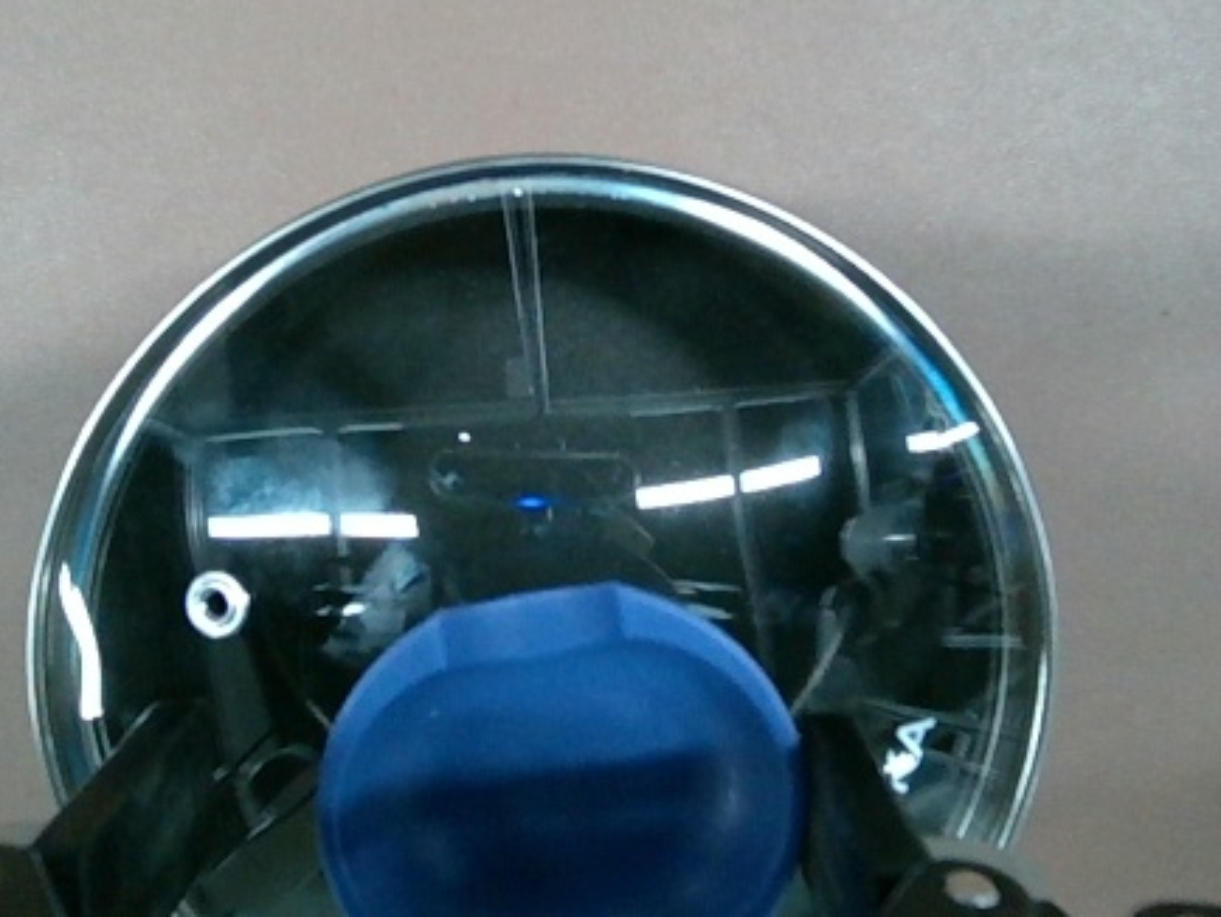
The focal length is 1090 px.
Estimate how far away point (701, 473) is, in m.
0.196
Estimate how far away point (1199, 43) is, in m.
0.260
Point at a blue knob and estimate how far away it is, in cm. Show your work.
Pixel: (561, 805)
Endpoints: (322, 845), (799, 763)
Size in pixels = sqrt((799 - 322)**2 + (845 - 763)**2) = 484 px
Physical size ~ 6.1 cm
Distance from the camera = focal length * physical size / size in pixels = 1090 * 6.1 / 484 = 13.7 cm
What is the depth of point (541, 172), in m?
0.183
